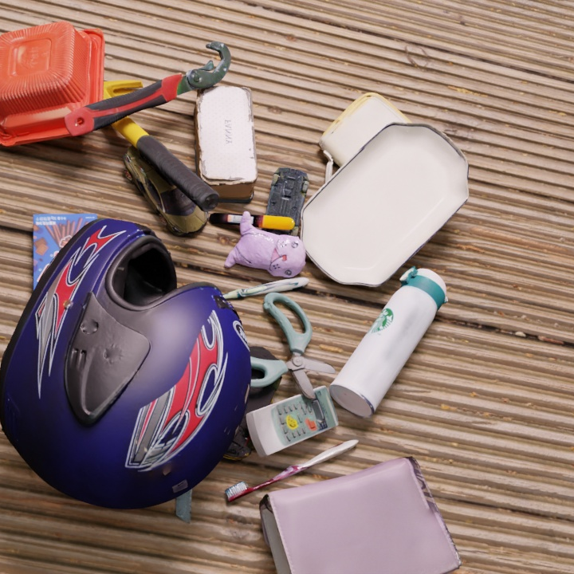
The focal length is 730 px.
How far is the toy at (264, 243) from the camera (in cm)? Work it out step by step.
Opposite edges: (237, 241), (304, 266)
Real size across the view ≈ 10.0 cm
Size in pixels = √((304 − 237)² + (266 − 241)²) = 72 px
Depth = focal length × real size ÷ size in pixels = 730 × 10.0 ÷ 72 = 101.4 cm
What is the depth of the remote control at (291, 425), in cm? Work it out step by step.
Opposite edges: (250, 437), (333, 406)
Real size across the view ≈ 11.2 cm
Size in pixels = √((333 − 250)² + (437 − 406)²) = 89 px
Depth = focal length × real size ÷ size in pixels = 730 × 11.2 ÷ 89 = 91.9 cm
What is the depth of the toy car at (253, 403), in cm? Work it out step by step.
Opposite edges: (265, 348), (238, 461)
Real size across the view ≈ 14.8 cm
Size in pixels = √((265 − 238)² + (461 − 348)²) = 116 px
Depth = focal length × real size ÷ size in pixels = 730 × 14.8 ÷ 116 = 93.1 cm
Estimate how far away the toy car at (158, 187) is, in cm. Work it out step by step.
Opposite edges: (123, 157), (202, 228)
Real size across the view ≈ 15.1 cm
Size in pixels = √((202 − 123)² + (228 − 157)²) = 106 px
Depth = focal length × real size ÷ size in pixels = 730 × 15.1 ÷ 106 = 104.0 cm
